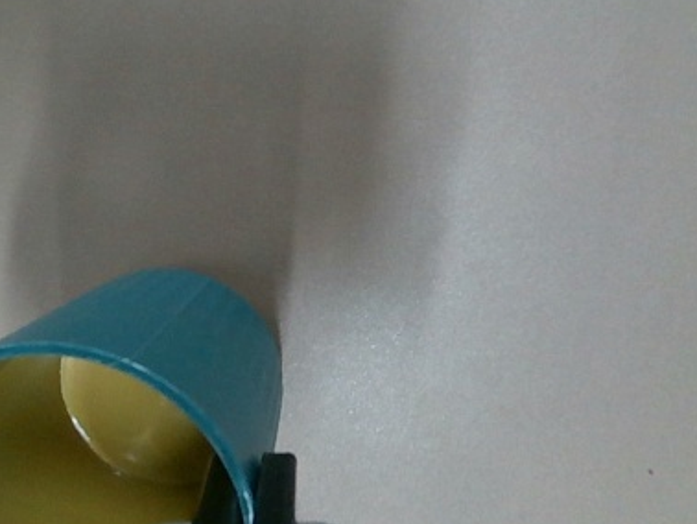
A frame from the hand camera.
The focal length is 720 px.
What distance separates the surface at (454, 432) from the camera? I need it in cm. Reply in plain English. That's 23.4 cm.
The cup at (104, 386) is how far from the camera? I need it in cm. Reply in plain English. That's 21.3 cm.
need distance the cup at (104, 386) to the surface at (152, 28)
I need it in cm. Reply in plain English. Estimated: 10.9 cm.
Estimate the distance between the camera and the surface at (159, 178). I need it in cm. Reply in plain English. Maybe 21.5 cm.
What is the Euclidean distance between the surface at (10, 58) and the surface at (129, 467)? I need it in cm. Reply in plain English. Estimated: 13.0 cm.
